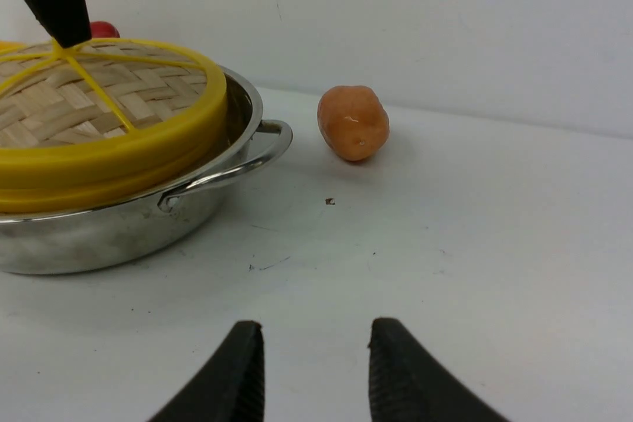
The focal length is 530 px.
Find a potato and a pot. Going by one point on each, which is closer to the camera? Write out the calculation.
Potato: pixel (354, 122), depth: about 41.1 cm
Pot: pixel (90, 235), depth: about 30.1 cm
Compare the depths: 30.1 < 41.1
Closer to the camera: pot
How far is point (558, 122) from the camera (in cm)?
48.8
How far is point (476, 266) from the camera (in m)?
0.347
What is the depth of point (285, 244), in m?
0.366
